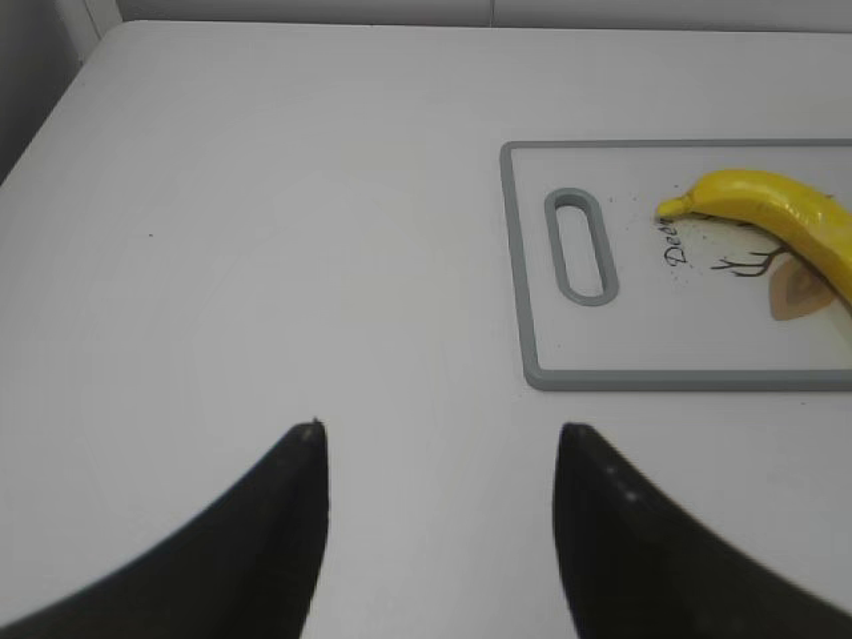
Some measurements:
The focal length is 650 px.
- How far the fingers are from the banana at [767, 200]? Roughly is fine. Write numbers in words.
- sixteen inches
